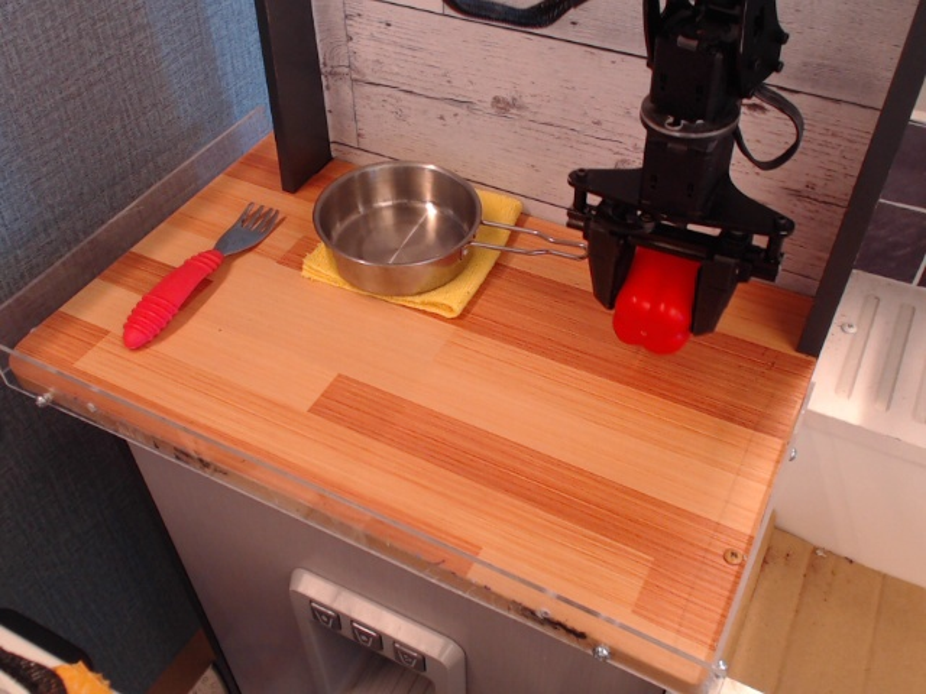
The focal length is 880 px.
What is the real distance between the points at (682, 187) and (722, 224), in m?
0.025
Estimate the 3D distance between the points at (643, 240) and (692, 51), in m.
0.100
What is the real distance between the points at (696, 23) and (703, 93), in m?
0.028
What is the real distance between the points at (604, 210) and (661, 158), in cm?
4.7
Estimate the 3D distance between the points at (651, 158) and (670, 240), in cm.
4.7
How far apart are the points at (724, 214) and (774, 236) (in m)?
0.024
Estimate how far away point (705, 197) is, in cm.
38.0
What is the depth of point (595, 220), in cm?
41.2
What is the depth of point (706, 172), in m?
0.369
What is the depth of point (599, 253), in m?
0.420
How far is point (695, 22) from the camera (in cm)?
34.6
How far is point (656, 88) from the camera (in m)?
0.357
